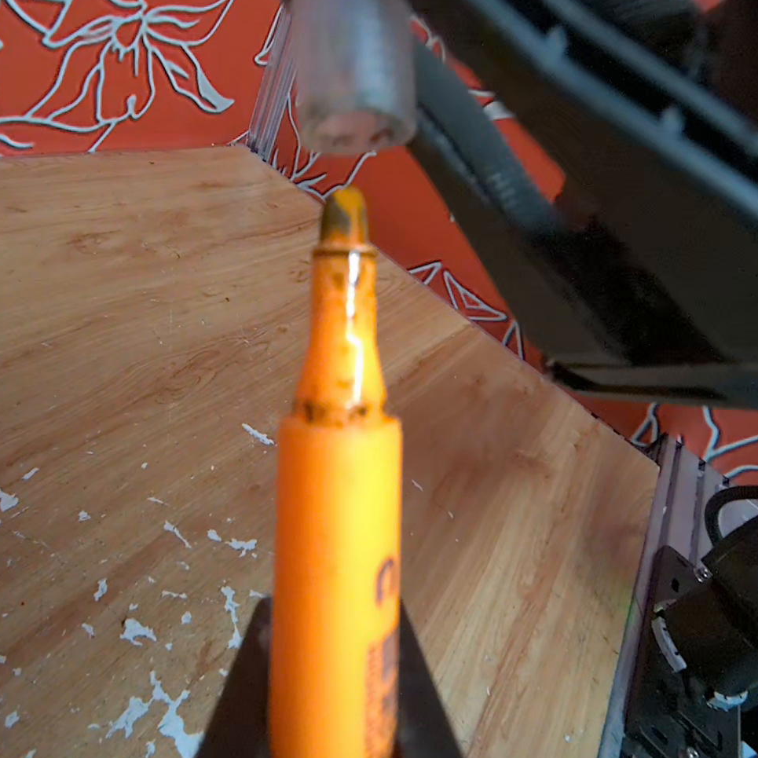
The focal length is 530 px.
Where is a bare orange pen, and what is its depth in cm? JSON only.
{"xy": [333, 653], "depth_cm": 5.8}
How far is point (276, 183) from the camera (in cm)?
78.3
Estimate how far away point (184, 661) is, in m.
0.284
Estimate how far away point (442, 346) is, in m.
0.620
